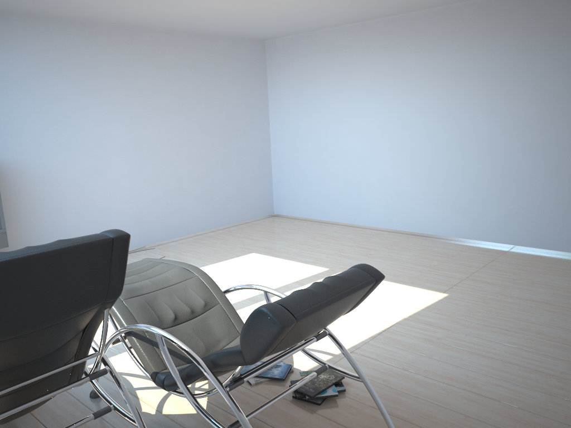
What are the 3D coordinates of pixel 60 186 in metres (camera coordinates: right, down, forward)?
(-2.67, -0.32, 5.86)

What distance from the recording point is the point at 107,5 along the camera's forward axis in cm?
525

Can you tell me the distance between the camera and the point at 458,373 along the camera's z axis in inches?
127

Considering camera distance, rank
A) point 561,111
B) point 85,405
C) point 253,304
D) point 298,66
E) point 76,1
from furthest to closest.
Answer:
point 298,66 > point 561,111 > point 76,1 > point 253,304 > point 85,405

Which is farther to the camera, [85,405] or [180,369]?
[85,405]

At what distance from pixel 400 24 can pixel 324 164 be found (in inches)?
90.5

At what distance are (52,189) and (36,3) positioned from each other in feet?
6.60

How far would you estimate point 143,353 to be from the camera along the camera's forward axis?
269 cm

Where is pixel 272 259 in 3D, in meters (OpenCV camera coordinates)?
(-0.16, 0.55, 6.00)

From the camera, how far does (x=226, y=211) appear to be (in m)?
7.82

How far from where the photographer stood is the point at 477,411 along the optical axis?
2800mm

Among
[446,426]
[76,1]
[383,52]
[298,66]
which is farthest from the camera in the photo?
[298,66]

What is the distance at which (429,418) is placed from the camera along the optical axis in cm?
275

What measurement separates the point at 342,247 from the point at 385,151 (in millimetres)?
1585

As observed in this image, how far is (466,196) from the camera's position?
6277 mm

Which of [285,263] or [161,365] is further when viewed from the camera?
[285,263]

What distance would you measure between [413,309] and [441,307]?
245mm

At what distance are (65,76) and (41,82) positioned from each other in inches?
11.6

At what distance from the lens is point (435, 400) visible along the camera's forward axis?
2.91 metres

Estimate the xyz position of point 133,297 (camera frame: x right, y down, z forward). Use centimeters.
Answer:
(-91, 50, 297)

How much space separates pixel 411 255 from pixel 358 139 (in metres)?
2.10

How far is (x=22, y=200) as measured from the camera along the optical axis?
18.2ft
